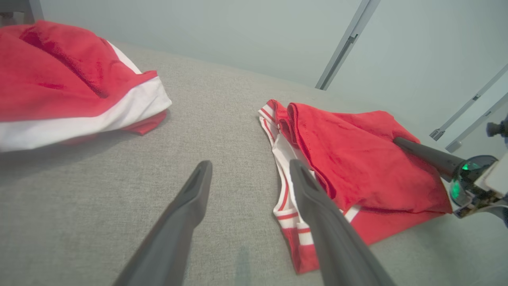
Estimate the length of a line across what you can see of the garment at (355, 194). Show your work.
True size ≈ 15.3 cm
Opposite edges: (320, 110), (375, 242)
Size in pixels = √((375 - 320)² + (242 - 110)²) = 143 px
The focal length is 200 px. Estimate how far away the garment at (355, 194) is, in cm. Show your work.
Distance from the camera = focal length · true size / size in pixels = 200 · 15.3 / 143 = 21.4 cm
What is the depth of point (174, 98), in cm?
25.5
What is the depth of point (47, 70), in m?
0.149
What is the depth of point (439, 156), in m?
0.230
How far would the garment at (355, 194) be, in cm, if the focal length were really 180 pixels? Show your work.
Distance from the camera = focal length · true size / size in pixels = 180 · 15.3 / 143 = 19.3 cm
